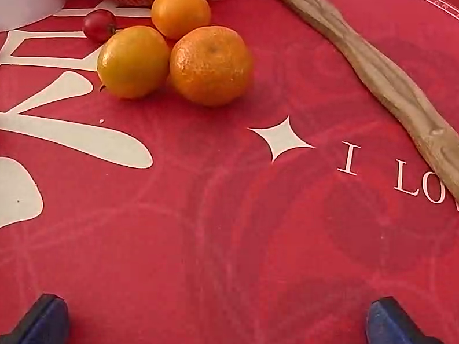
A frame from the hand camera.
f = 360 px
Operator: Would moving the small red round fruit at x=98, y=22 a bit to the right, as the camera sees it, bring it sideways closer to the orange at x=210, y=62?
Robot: yes
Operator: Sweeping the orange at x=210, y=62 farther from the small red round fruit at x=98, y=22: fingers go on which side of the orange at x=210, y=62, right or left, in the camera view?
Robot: left
